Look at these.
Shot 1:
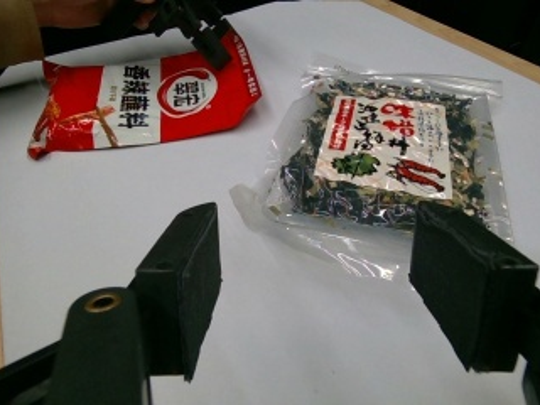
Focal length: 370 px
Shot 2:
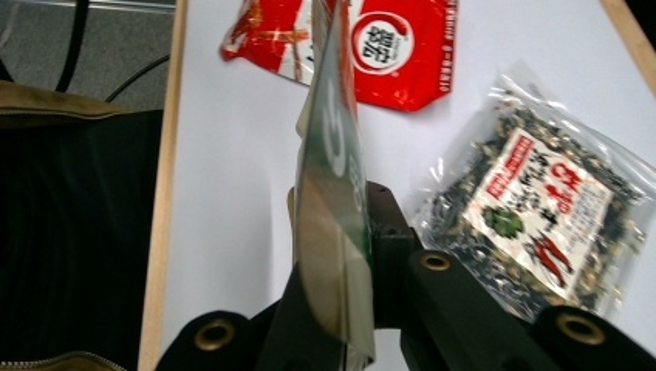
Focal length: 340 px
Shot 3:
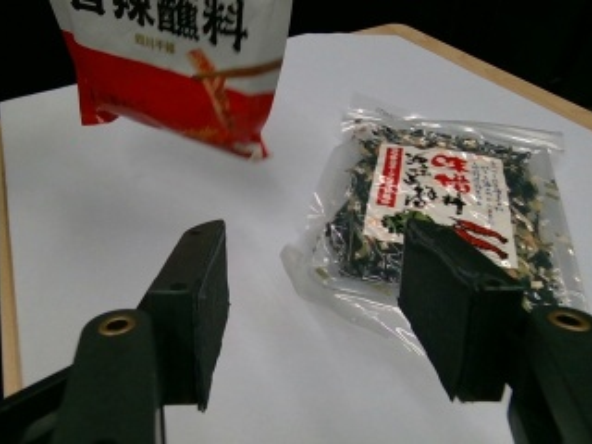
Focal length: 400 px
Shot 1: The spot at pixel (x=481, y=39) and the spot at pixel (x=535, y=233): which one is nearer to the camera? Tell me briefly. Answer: Going with the spot at pixel (x=535, y=233).
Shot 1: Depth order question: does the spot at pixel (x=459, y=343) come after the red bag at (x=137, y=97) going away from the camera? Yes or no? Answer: No.
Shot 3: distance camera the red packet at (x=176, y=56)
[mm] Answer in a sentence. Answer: I'd estimate 232 mm.
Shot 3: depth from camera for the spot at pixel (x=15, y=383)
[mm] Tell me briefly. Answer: Maybe 225 mm.
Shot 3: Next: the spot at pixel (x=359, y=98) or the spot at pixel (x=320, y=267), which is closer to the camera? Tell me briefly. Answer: the spot at pixel (x=320, y=267)
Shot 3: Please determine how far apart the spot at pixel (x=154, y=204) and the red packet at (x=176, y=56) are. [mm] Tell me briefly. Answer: Roughly 125 mm.
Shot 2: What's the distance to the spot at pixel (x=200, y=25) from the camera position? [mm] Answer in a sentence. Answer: That's 317 mm.
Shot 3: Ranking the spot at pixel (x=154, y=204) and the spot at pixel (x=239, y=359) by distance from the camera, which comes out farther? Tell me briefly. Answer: Looks like the spot at pixel (x=154, y=204).
